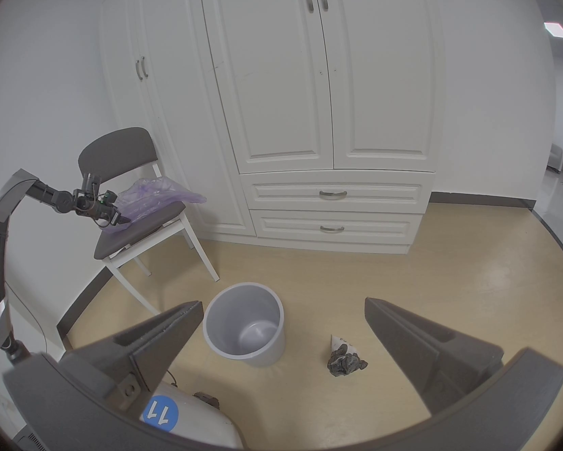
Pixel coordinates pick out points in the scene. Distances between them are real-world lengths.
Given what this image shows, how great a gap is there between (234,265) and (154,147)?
30.63 inches

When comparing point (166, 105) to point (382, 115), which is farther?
point (166, 105)

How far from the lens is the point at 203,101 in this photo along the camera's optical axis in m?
0.565

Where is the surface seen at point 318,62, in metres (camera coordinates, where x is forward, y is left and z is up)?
(0.409, -0.116, 0.501)

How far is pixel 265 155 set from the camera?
66.1 cm

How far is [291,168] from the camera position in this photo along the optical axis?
66.7 centimetres

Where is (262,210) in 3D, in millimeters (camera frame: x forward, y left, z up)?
(836, 89, 73)

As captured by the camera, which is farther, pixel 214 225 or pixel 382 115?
pixel 214 225

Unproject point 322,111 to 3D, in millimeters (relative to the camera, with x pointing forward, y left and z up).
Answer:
(508, -138, 374)

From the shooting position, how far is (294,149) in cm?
61.6

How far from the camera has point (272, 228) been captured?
89.8 centimetres

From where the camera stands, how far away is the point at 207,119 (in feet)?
2.006

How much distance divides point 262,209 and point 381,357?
0.769 meters

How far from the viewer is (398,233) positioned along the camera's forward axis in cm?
71.0

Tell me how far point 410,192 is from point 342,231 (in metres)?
0.339

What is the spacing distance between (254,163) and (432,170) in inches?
27.50

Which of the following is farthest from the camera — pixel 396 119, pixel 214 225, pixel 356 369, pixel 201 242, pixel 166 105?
pixel 201 242

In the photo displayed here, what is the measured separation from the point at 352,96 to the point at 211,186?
72.2 cm

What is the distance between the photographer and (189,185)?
33.90 inches

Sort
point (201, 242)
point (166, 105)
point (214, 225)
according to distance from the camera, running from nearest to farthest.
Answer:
1. point (166, 105)
2. point (214, 225)
3. point (201, 242)

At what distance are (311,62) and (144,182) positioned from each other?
0.798m

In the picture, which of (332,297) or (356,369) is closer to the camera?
(356,369)

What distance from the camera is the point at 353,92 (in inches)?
17.39
